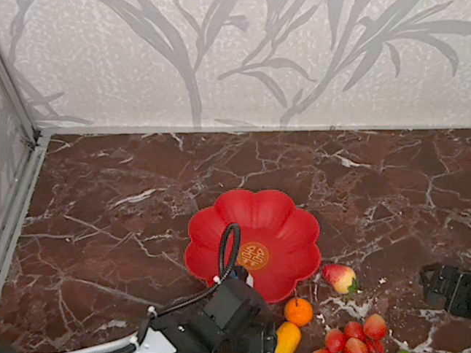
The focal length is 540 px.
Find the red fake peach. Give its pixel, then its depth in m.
(343, 278), 0.949 m
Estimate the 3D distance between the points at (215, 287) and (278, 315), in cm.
27.7
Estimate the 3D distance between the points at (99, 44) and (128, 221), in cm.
36.7
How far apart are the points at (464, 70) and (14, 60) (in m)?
0.96
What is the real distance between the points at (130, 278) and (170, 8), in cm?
52.2
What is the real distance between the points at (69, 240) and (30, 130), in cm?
34.0
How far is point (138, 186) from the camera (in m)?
1.14
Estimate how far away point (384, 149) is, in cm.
121.5
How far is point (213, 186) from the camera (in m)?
1.15
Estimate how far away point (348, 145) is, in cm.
121.5
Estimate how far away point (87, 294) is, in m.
0.98
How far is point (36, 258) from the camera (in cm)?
102.4
